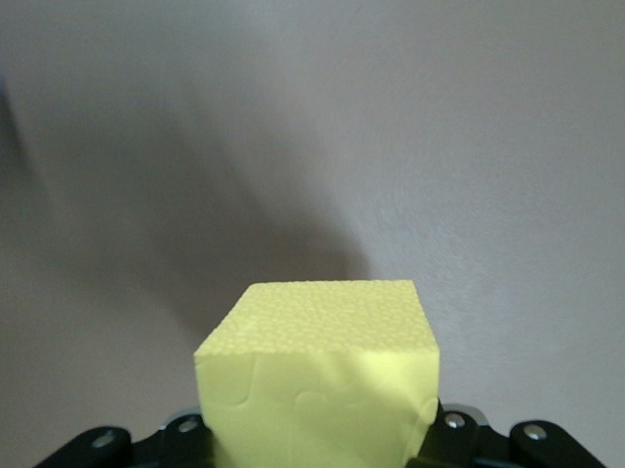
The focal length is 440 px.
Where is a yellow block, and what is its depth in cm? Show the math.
Pixel: (317, 374)
Edge pixels: (198, 384), (437, 384)
Size in the image = 437 - 198 = 239 px
Real size ≈ 5.7 cm
Distance from the camera = focal length * real size / size in the image = 440 * 5.7 / 239 = 10.5 cm
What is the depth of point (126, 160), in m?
0.193
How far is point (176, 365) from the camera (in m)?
0.203
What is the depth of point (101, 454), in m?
0.100
